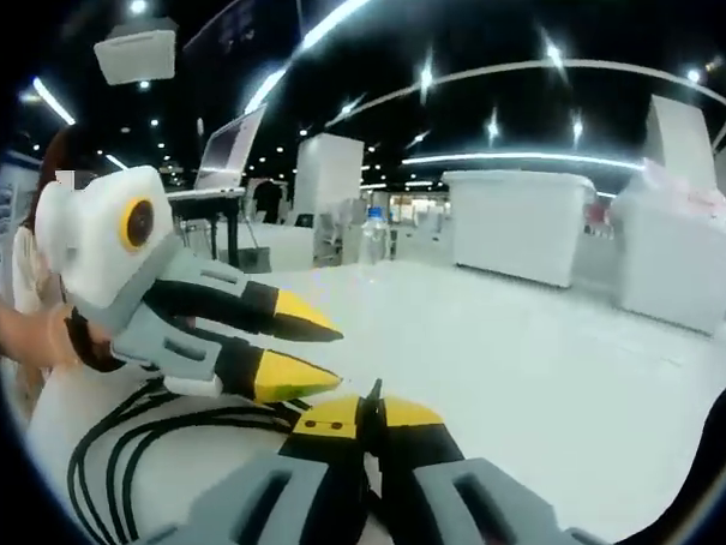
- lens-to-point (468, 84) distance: 2.57 m
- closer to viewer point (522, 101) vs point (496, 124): point (522, 101)
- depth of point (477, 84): 2.50 m
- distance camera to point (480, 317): 0.32 m
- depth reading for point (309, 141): 4.36 m
